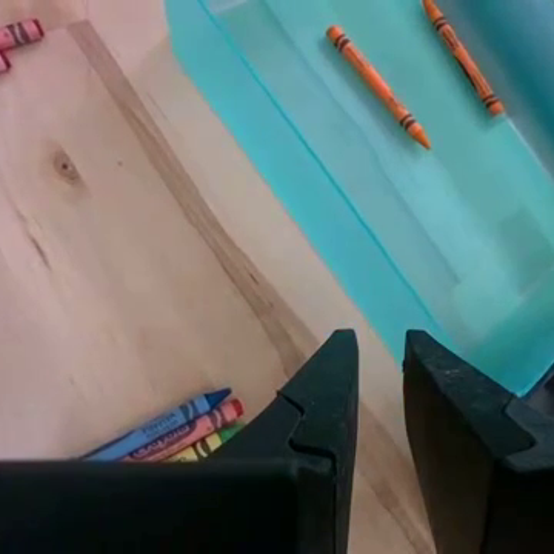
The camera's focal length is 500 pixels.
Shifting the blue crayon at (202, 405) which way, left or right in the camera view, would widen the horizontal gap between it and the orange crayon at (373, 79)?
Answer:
Left.
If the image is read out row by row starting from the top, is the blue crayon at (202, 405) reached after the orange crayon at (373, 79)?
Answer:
Yes.
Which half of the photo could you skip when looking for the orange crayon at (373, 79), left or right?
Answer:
Left.
